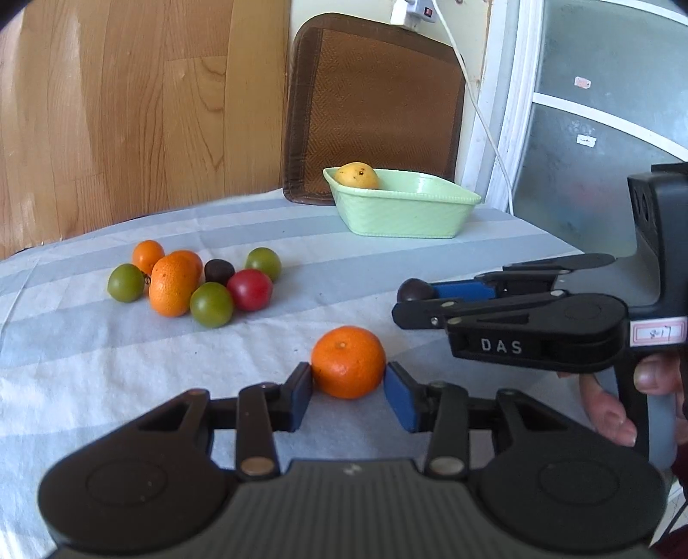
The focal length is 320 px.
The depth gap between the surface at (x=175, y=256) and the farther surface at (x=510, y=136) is 371 millimeters.
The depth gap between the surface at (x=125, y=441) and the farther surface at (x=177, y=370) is 104 millimeters.
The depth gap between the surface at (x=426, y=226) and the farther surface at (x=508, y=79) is 184 millimeters.
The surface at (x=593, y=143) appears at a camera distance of 417 millimeters.
